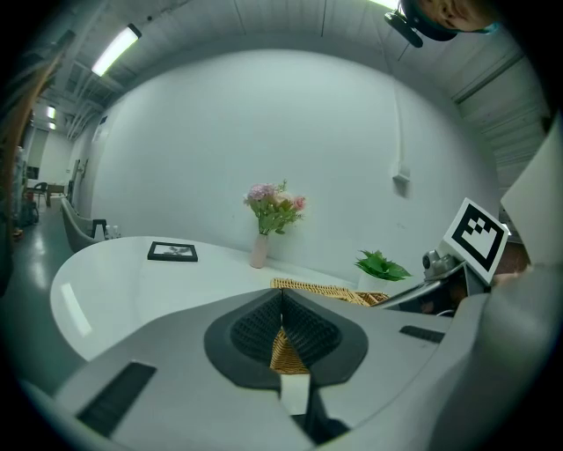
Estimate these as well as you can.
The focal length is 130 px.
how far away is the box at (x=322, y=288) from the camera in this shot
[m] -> Around 0.254 m.
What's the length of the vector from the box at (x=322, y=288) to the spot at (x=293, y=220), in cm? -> Around 30.8 cm.
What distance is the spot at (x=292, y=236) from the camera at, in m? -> Around 0.611 m.
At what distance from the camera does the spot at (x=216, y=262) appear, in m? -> Around 0.430 m.
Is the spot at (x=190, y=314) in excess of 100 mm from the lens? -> No.
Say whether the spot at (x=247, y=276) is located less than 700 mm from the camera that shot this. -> Yes.
